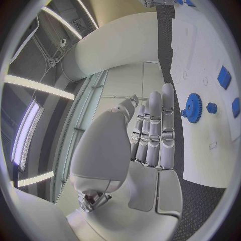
### Camera distance of the spot at [70, 96]? I need it in centimetres.
I'd estimate 119 centimeters.

### Tell me if the spot at [72, 127] is beyond 340 centimeters from the camera. Write 1 for yes and 0 for no.
0

### How far are the spot at [100, 88] and the spot at [72, 127] from each other? I need it in centimetres.
It comes to 130 centimeters.

### What's the z-distance of the spot at [122, 44] from the camera? I need it in centimetres.
It's roughly 81 centimeters from the lens.

### Do you think the spot at [87, 59] or the spot at [114, 71] is closer to the camera?
The spot at [87, 59] is closer to the camera.

